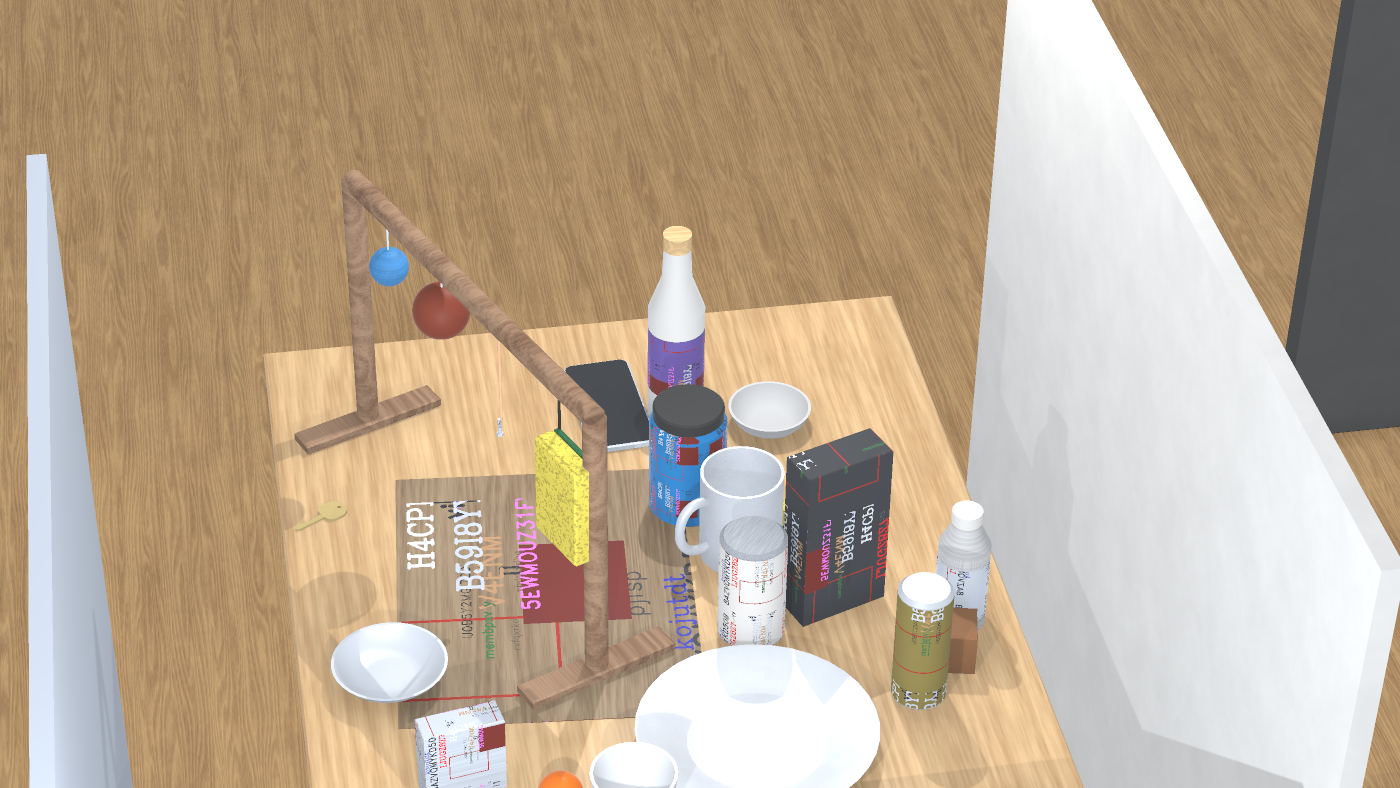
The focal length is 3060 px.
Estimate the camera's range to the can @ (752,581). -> 2.92 meters
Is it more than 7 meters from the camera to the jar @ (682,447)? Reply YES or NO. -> NO
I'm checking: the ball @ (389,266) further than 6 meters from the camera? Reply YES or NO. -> NO
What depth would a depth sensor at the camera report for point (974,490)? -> 3.63 meters
